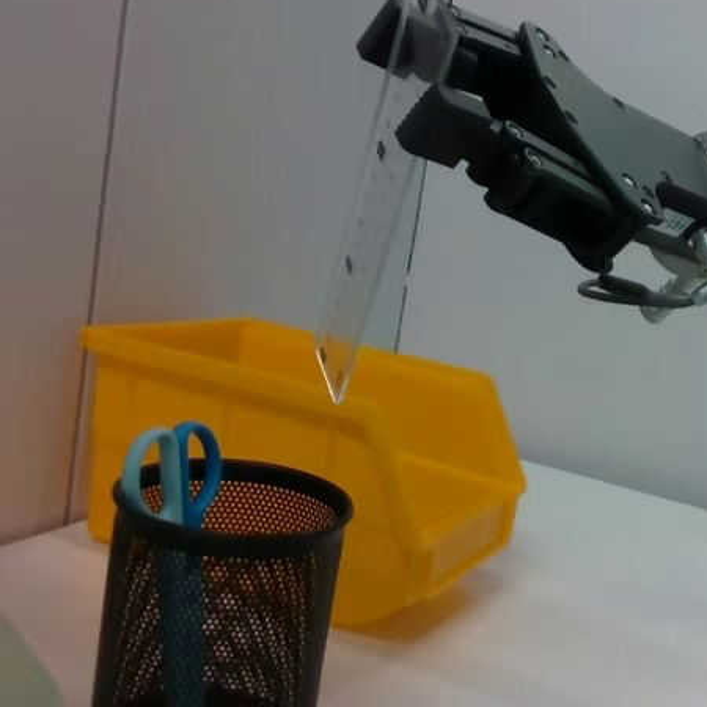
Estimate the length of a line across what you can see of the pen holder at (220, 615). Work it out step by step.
True size ≈ 7.4 cm
Opposite edges: (108, 577), (330, 599)
Apparent size = √((330 − 108)² + (599 − 577)²) = 223 px
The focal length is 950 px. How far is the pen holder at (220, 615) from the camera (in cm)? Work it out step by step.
Distance = focal length × true size ÷ apparent size = 950 × 7.4 ÷ 223 = 31.5 cm
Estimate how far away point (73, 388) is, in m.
0.544
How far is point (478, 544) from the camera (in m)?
0.521
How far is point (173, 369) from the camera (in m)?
0.494
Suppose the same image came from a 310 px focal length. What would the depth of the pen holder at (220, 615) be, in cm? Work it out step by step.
Distance = focal length × true size ÷ apparent size = 310 × 7.4 ÷ 223 = 10.3 cm
